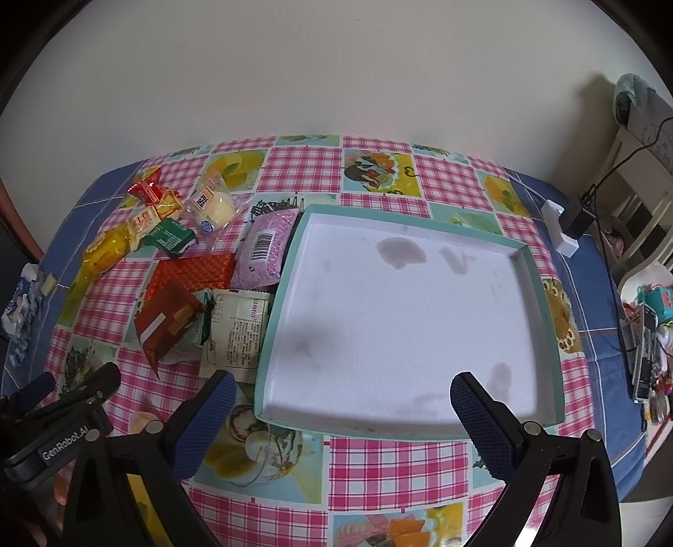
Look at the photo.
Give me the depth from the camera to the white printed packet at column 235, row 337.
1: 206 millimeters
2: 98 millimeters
1
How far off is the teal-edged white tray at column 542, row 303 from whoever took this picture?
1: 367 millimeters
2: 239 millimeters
2
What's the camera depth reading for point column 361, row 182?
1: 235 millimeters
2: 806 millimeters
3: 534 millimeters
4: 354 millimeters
4
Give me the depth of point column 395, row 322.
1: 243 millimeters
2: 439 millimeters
1
